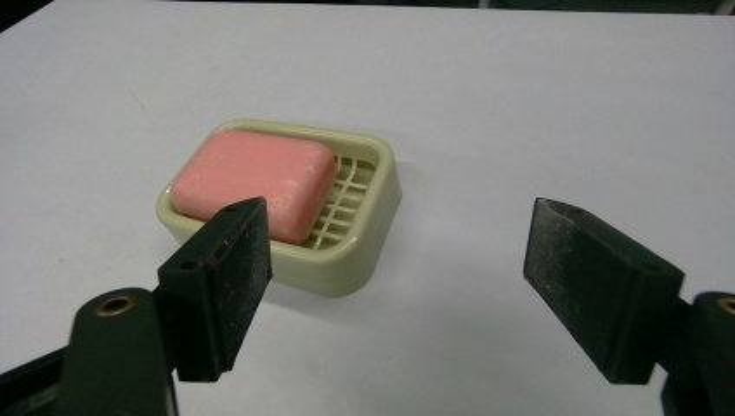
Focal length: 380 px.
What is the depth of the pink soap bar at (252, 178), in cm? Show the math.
True size ≈ 7.6 cm
Opposite edges: (190, 162), (324, 198)
Size in the image = √((324 - 190)² + (198 - 162)²) = 139 px
Distance from the camera = focal length × true size / size in the image = 380 × 7.6 / 139 = 20.8 cm
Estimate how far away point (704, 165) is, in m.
0.206
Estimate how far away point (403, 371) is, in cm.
16.6
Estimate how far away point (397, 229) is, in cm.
21.1
